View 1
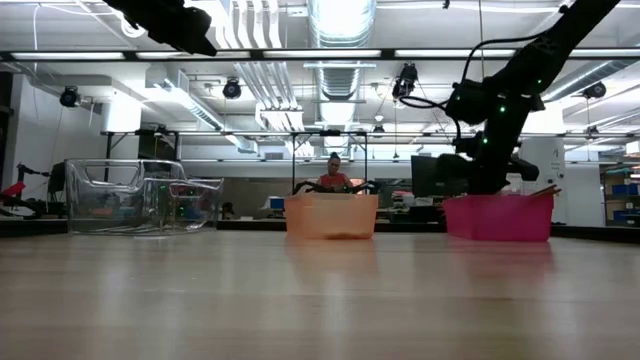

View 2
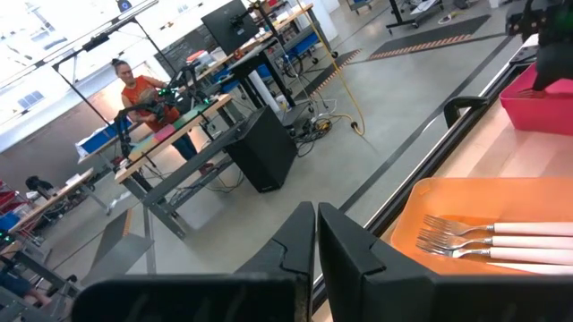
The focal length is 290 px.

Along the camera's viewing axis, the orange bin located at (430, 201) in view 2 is 0.42m out.
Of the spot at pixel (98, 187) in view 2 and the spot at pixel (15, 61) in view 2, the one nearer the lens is the spot at pixel (15, 61) in view 2.
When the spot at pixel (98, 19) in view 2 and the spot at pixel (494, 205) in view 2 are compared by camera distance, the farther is the spot at pixel (98, 19) in view 2.
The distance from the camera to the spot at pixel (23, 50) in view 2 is 3.92m.
